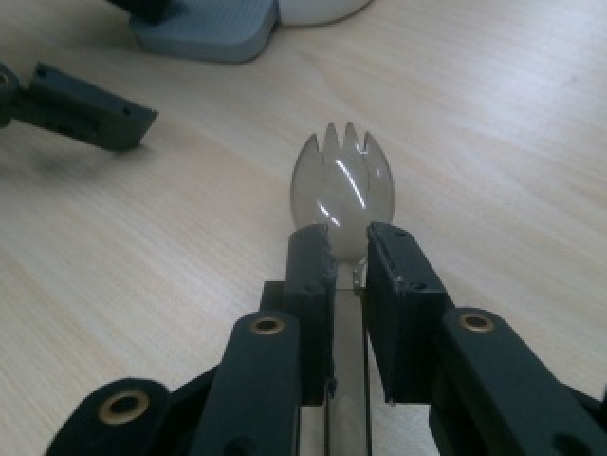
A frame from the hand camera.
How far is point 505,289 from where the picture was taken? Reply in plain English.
The distance from the camera to point 505,289 is 13.4 centimetres.
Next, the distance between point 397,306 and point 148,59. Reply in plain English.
Between point 397,306 and point 148,59, the distance is 18.7 centimetres.
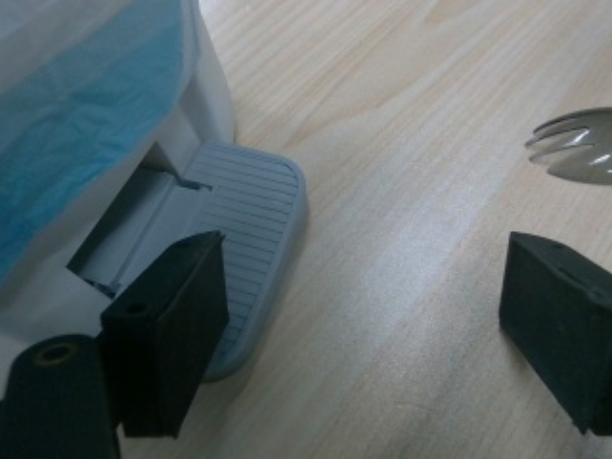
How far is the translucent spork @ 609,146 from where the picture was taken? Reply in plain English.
The distance from the camera to the translucent spork @ 609,146 is 12.5 centimetres.
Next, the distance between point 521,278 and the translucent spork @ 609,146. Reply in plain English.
Between point 521,278 and the translucent spork @ 609,146, the distance is 7.8 centimetres.
